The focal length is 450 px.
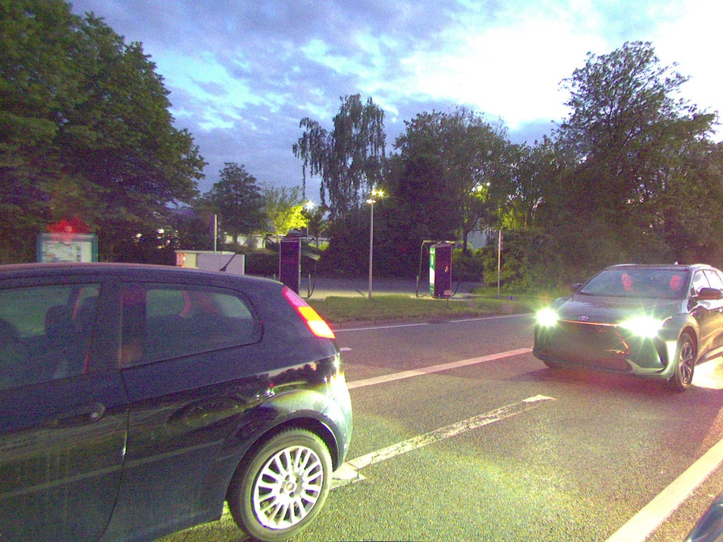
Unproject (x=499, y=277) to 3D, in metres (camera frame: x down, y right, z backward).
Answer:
(0.33, 7.18, -22.95)

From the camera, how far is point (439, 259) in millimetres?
18462

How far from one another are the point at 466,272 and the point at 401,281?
8.05 metres

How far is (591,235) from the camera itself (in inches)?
1096

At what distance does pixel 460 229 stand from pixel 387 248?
482 inches

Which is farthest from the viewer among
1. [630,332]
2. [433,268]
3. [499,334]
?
[433,268]

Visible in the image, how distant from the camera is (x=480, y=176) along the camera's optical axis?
43.1m

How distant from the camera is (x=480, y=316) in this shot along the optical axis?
1346 cm

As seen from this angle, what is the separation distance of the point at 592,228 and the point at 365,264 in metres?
16.3

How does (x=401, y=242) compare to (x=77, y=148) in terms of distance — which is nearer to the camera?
(x=77, y=148)

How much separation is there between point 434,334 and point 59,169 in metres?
20.1

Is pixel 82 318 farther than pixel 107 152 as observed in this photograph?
No

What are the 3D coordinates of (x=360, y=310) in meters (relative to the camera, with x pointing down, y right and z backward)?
(1.13, -0.01, -13.09)

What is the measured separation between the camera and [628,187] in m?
31.9

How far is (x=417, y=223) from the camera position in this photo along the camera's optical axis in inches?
1510

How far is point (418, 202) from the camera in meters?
36.3

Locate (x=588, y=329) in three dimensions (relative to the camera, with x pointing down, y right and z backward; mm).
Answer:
(723, 2928, -5679)

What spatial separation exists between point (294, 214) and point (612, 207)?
165 ft

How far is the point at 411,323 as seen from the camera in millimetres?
11651

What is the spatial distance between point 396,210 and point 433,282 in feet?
59.2

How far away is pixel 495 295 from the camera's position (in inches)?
784

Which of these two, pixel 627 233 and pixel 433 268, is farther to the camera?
pixel 627 233

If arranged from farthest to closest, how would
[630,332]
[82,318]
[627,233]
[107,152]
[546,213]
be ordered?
[546,213], [627,233], [107,152], [630,332], [82,318]
